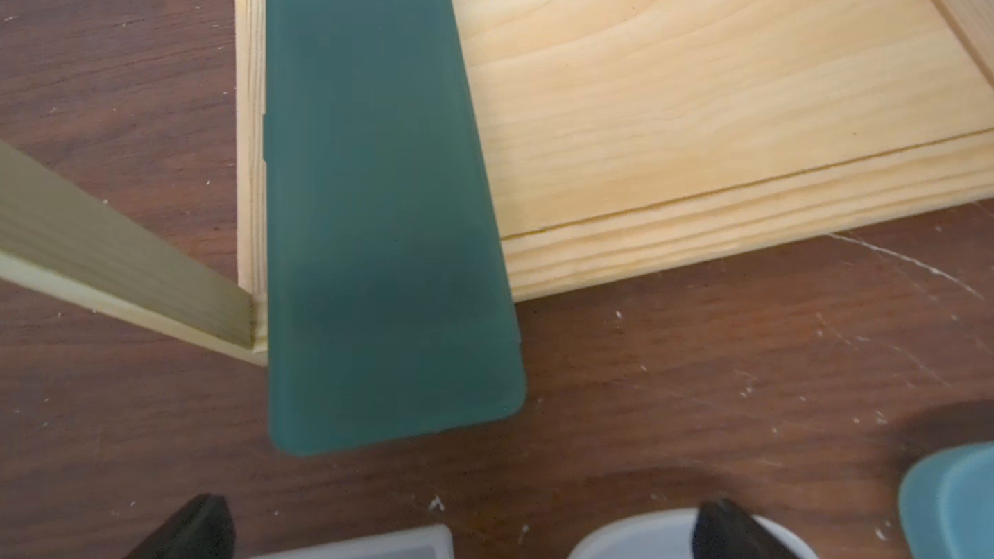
- If the gripper were to line up with the dark green case at (396,358), would it shift left or right? Tell me briefly.
- Hmm, left.
- How far ahead of the fingertips, in the direction they point, is the dark green case at (396,358)? Answer in a sentence.
- That'd be 4.0 centimeters.
